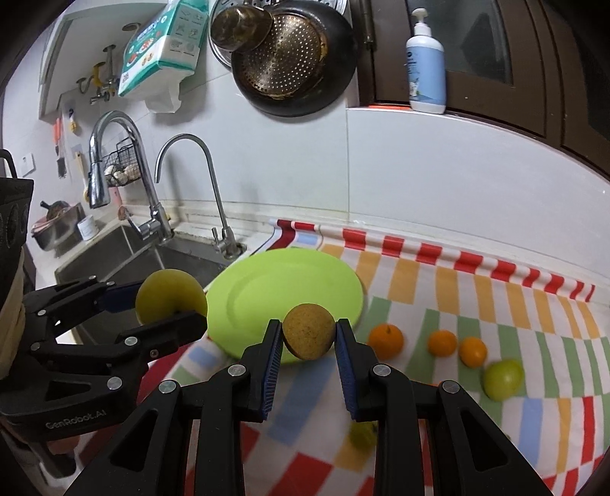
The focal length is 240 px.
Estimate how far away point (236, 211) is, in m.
0.520
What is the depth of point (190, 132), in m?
0.454
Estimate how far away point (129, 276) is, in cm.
45.2
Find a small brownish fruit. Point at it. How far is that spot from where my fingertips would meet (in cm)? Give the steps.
Where the fingertips would meet: at (310, 327), depth ~ 12.9 cm
Small brownish fruit: at (309, 337), depth ~ 10.6 cm
Ahead = object depth - fingertip depth = 10.6 - 12.9 = -2.3 cm
Right of the fingertips ~ -0.1 cm
Down from the fingertips ~ -0.1 cm
Total distance = sqrt(ahead**2 + right**2 + down**2) = sqrt((-2.3)**2 + (-0.1)**2 + (-0.1)**2) = 2.3 cm
